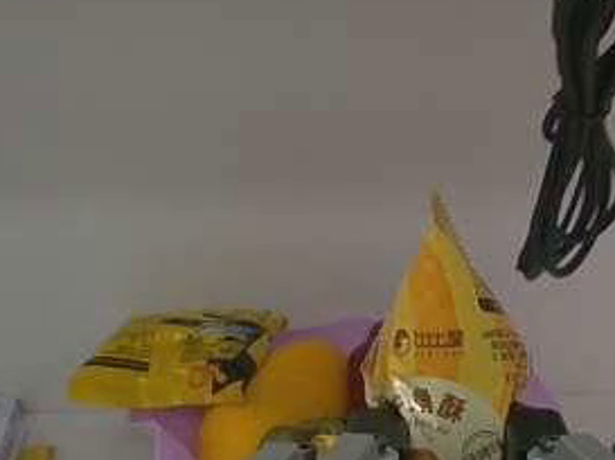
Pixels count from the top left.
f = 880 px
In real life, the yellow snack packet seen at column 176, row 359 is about 9 cm long.
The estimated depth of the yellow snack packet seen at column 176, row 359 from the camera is 46 cm.
